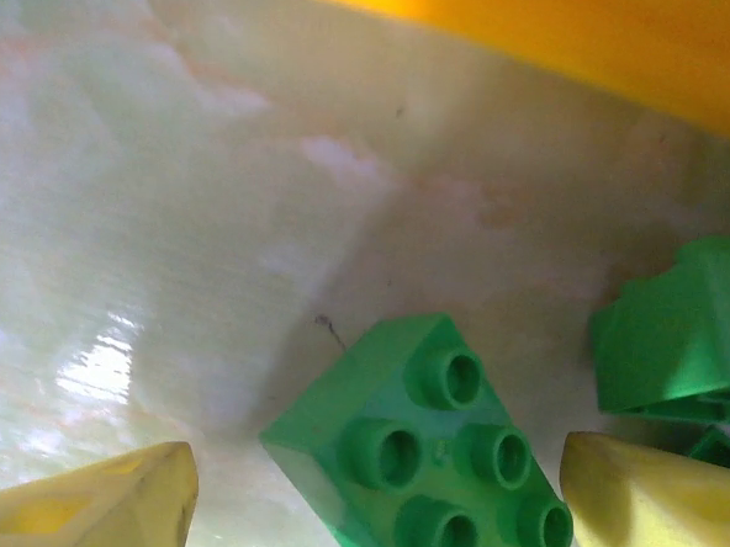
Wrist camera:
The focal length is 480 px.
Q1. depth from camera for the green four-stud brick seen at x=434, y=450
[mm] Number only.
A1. 72

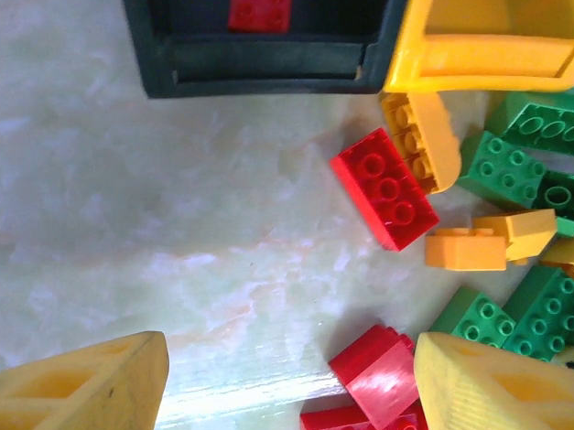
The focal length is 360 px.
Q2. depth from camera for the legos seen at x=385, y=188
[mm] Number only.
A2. 204

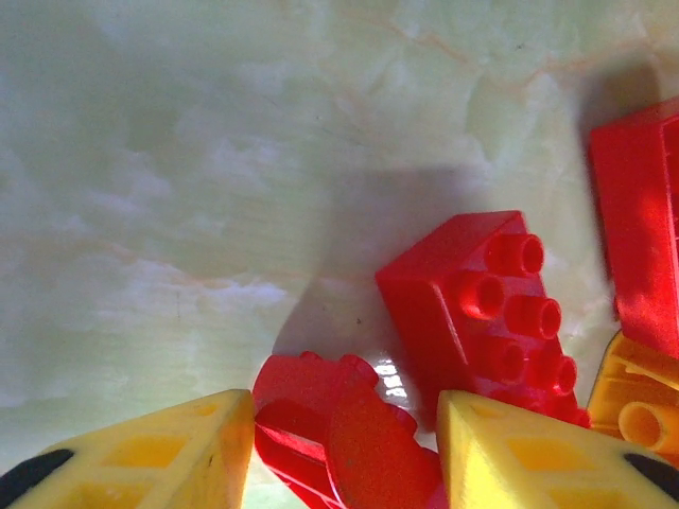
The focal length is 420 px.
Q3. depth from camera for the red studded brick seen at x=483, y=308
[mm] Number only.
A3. 86

